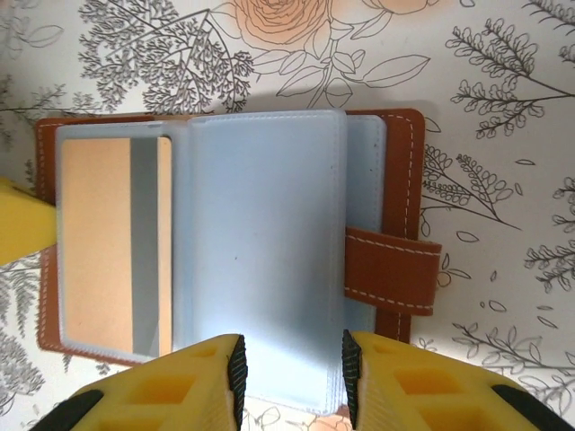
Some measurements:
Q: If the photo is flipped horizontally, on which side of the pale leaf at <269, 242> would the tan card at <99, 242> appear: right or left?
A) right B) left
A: A)
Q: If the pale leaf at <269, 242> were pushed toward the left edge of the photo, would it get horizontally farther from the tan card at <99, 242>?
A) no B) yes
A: A)
